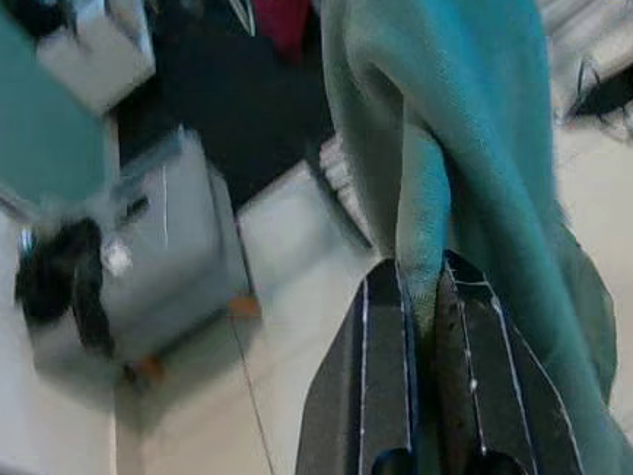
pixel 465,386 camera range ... 7.2 cm
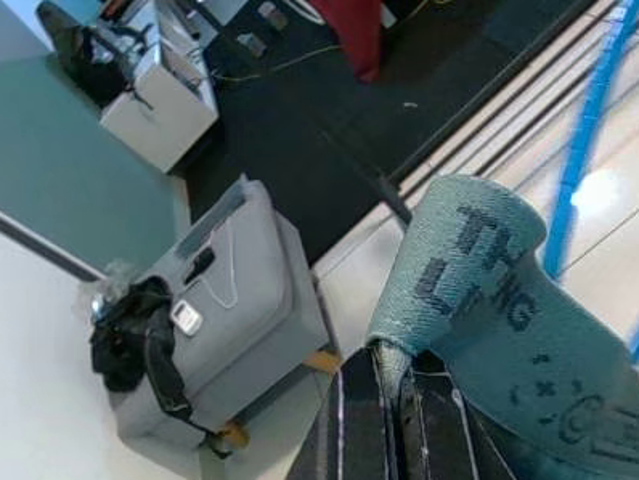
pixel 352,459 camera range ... 7.8 cm
